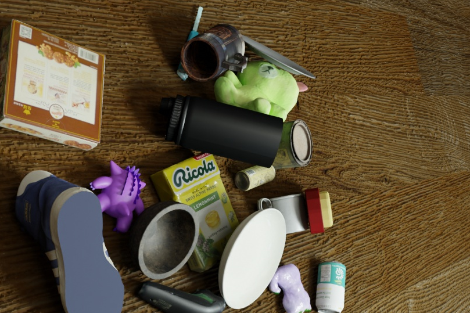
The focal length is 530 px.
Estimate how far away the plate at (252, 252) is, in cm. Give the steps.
Edge pixels: (275, 209), (227, 305)
True span ≈ 18.5 cm
Span in pixels = √((275 − 227)² + (305 − 209)²) = 107 px
Depth = focal length × true span / span in pixels = 530 × 18.5 / 107 = 91.6 cm
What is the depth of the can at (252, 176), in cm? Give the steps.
Edge pixels: (235, 184), (275, 169)
True span ≈ 8.1 cm
Span in pixels = √((275 − 235)² + (184 − 169)²) = 43 px
Depth = focal length × true span / span in pixels = 530 × 8.1 / 43 = 99.8 cm
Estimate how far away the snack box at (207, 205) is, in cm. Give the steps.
Edge pixels: (173, 164), (216, 263)
True span ≈ 18.0 cm
Span in pixels = √((216 − 173)² + (263 − 164)²) = 108 px
Depth = focal length × true span / span in pixels = 530 × 18.0 / 108 = 88.3 cm
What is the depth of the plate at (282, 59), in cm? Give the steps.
Edge pixels: (243, 40), (315, 78)
True span ≈ 15.9 cm
Span in pixels = √((315 − 243)² + (78 − 40)²) = 81 px
Depth = focal length × true span / span in pixels = 530 × 15.9 / 81 = 104.0 cm
